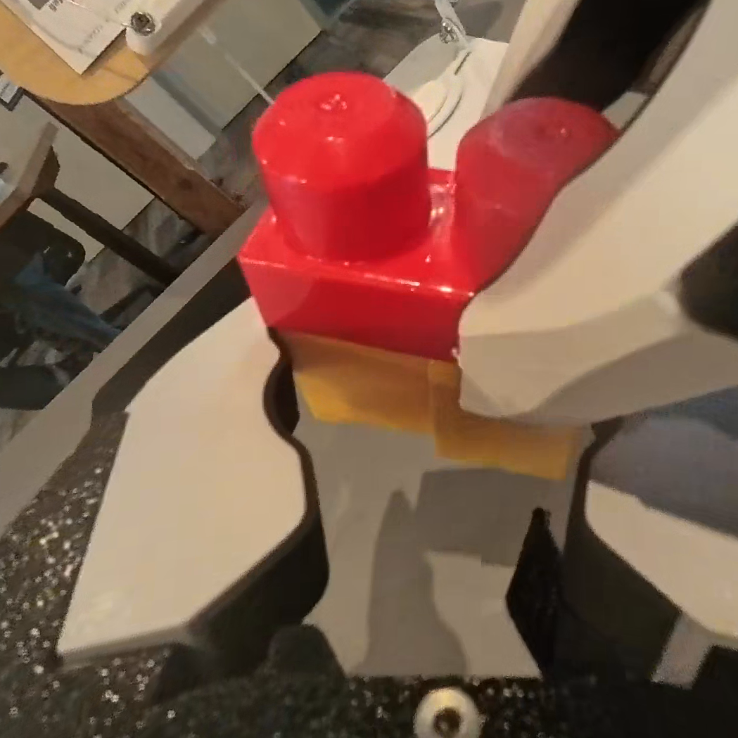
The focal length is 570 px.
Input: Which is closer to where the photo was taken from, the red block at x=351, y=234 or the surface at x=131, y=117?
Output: The red block at x=351, y=234, it seems.
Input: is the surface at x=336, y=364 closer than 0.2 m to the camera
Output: yep
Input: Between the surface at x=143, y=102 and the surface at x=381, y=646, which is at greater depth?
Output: The more distant is the surface at x=143, y=102.
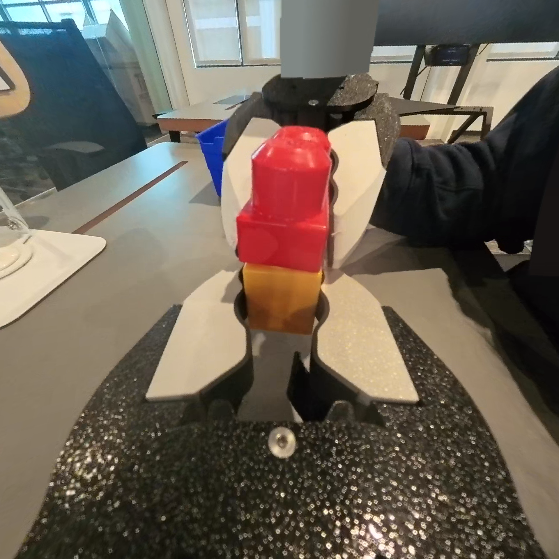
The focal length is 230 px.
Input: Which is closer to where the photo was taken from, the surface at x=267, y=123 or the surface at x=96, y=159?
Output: The surface at x=267, y=123, it seems.
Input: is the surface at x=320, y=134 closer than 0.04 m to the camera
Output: nope
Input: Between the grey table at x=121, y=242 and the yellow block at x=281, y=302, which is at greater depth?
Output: The more distant is the grey table.
